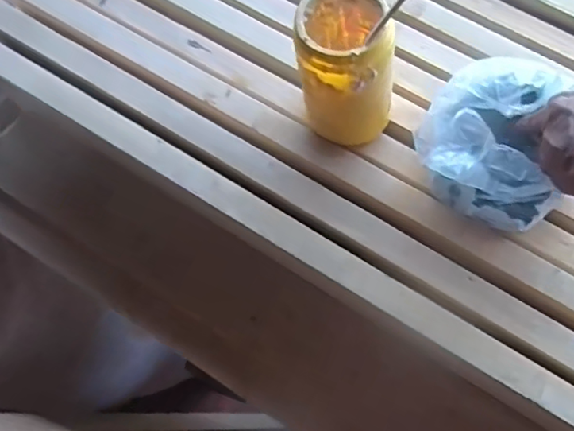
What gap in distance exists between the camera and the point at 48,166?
0.767 meters

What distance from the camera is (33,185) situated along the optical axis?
774 mm

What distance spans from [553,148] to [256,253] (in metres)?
0.365

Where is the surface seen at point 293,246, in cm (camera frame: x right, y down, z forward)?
(1.0, 3.4, 58.1)

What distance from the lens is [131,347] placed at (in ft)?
3.712

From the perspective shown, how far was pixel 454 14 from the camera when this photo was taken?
680 mm

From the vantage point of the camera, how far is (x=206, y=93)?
26.18 inches

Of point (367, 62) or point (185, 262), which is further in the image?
point (185, 262)

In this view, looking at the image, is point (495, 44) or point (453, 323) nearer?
point (453, 323)

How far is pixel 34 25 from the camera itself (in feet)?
2.325

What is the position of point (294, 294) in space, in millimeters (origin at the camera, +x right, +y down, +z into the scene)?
(12, 97, 674)

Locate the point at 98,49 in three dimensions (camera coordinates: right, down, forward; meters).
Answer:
(-0.206, -0.185, 0.691)

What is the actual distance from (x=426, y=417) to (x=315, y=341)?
0.513ft

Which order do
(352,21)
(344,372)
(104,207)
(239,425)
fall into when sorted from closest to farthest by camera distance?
(352,21) → (344,372) → (104,207) → (239,425)

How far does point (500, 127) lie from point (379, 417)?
0.353m

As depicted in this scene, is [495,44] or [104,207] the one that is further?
[104,207]

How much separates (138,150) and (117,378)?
0.675 meters

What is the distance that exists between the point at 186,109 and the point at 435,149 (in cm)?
27.9

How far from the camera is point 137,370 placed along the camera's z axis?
118.6 centimetres

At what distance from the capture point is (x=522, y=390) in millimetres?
484

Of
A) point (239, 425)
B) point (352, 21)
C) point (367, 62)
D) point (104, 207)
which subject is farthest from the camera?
point (239, 425)

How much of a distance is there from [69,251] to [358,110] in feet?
1.348

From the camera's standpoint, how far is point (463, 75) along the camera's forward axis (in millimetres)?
537
